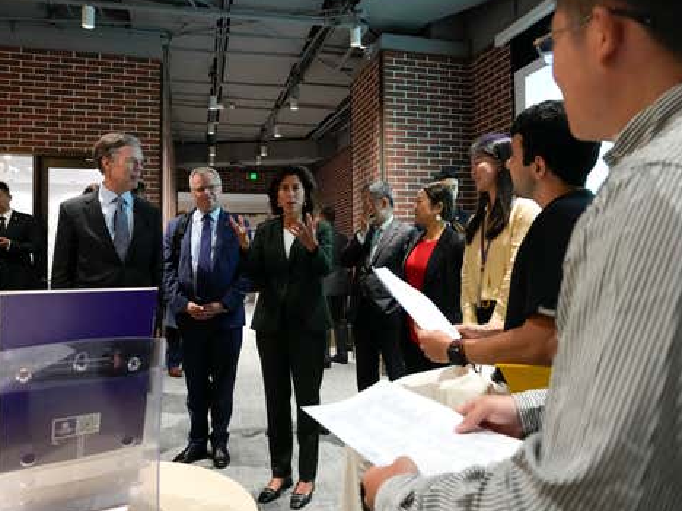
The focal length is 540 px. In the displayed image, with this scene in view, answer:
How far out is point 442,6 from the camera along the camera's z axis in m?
5.33

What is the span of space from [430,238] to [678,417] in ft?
9.39

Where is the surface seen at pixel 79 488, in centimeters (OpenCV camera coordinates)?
(-46, 41, 96)

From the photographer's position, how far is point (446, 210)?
327 cm

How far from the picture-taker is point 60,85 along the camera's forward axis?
5503mm

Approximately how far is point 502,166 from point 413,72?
11.6 ft

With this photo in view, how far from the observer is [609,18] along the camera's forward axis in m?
0.64

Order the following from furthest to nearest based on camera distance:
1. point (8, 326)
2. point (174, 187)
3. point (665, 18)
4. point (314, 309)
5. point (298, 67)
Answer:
1. point (174, 187)
2. point (298, 67)
3. point (314, 309)
4. point (8, 326)
5. point (665, 18)

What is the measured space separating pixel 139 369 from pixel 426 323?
33.9 inches

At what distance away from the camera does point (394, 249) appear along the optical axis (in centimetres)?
360

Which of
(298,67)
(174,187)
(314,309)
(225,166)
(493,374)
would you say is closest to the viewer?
(493,374)

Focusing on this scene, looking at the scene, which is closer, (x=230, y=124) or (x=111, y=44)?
(x=111, y=44)

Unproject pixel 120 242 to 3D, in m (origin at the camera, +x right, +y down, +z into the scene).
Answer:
(-1.20, -0.07, 2.92)

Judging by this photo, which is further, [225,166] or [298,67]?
[225,166]

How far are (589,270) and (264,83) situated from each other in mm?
8327

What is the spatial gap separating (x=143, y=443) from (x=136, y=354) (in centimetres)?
17

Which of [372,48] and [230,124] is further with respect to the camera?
[230,124]

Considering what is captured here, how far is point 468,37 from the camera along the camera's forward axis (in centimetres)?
589

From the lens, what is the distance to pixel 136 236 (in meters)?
2.96

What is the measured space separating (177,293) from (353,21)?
11.4ft

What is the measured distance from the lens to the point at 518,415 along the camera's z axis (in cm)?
96

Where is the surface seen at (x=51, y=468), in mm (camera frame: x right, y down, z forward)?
(-498, 365, 929)

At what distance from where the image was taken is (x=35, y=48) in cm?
545
